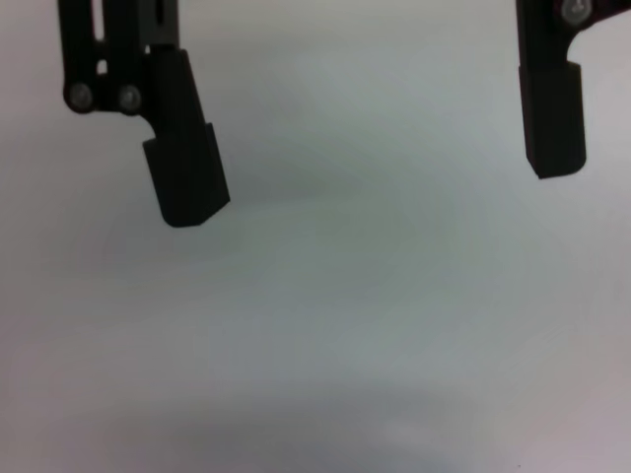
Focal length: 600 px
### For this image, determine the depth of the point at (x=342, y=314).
21.5 cm.

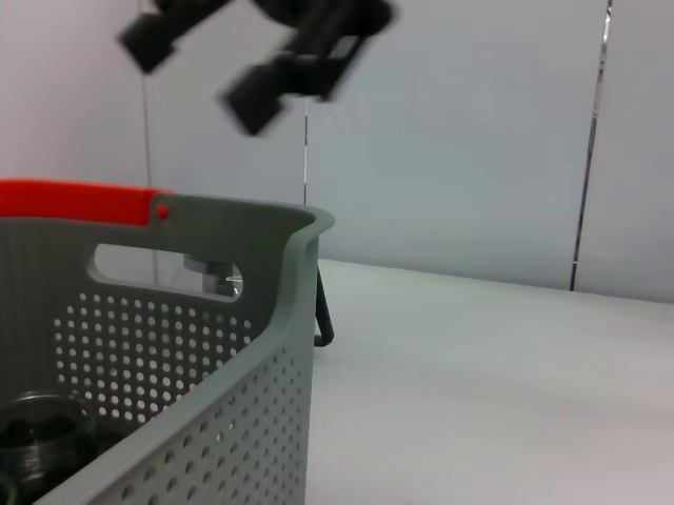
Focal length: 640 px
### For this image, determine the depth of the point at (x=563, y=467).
44.8 cm.

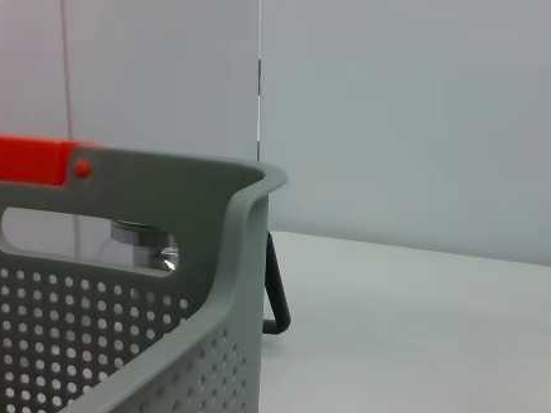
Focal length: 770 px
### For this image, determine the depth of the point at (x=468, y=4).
82.1 cm.

